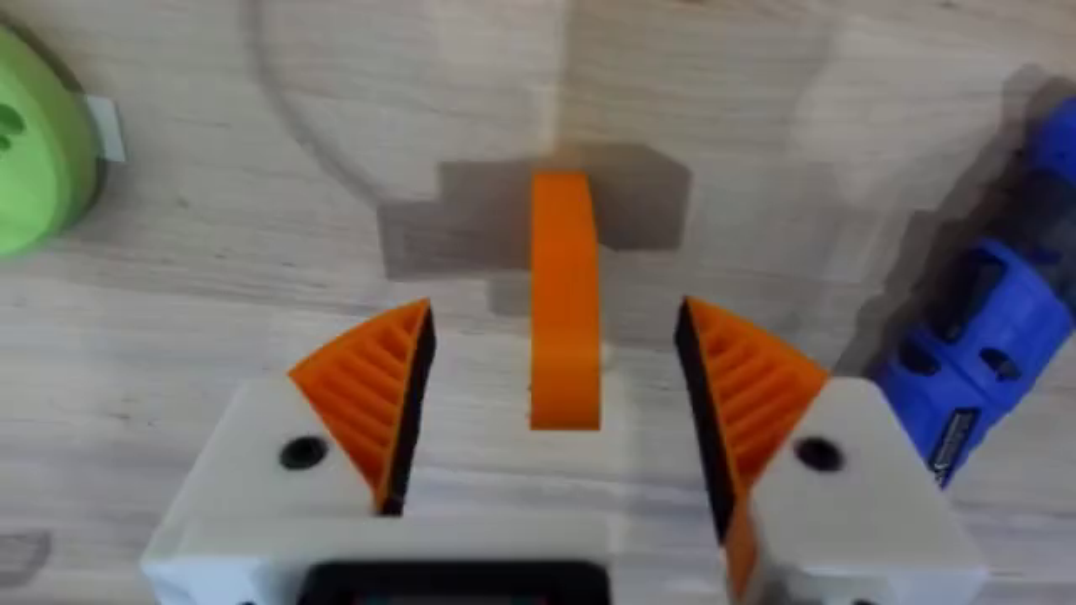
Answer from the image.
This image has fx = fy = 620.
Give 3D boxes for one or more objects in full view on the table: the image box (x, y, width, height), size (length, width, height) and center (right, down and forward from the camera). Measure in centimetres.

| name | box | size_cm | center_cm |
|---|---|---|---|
| orange rectangular block | [531, 173, 69, 257] | [4.0, 1.9, 8.9] | [0.7, -0.9, 19.3] |

